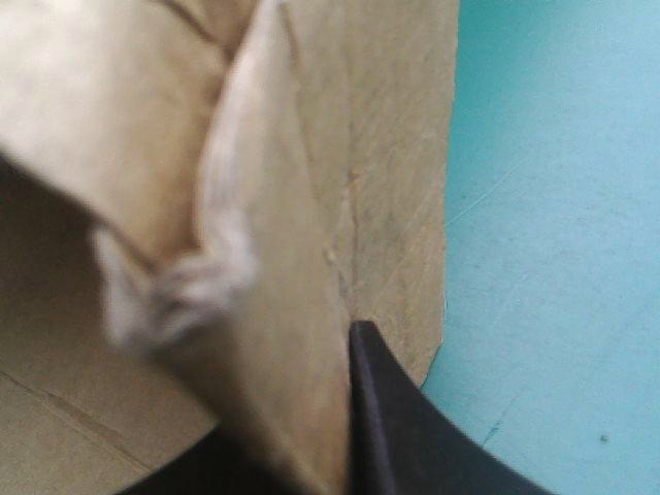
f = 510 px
Figure out the depth difference between point (519, 105) and the closer point (367, 386)
Tell me briefly.
Answer:
6.7 inches behind.
Depth to point (523, 73), please. Answer in a sentence.
Answer:
I'd say 10.5 inches.
Estimate the distance that separates point (617, 384) and point (604, 279). Tell me briefly.
Answer:
About 1.6 inches.
